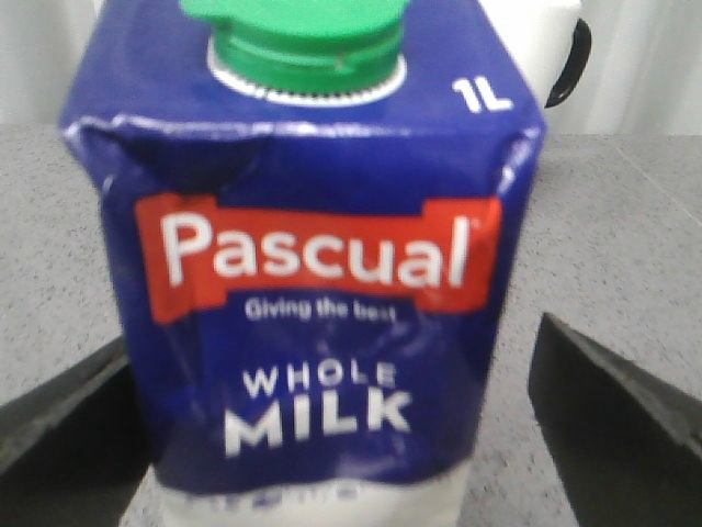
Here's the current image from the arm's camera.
Give the depth of the surface at (656, 192) relative to the camera. Tell me briefly. 477mm, roughly.
Could you figure out which of the surface at (49, 190) and the surface at (275, 69) is farther away? Tell me briefly. It would be the surface at (49, 190).
What depth does the camera see the surface at (53, 262) at? Tell me briefly. The depth is 354mm.
what is distance of the surface at (341, 89) to the camera
Tell me briefly. Around 80mm.
which one closer to camera, the surface at (505, 372) or the surface at (518, 499)? Tell me briefly. Going with the surface at (518, 499).
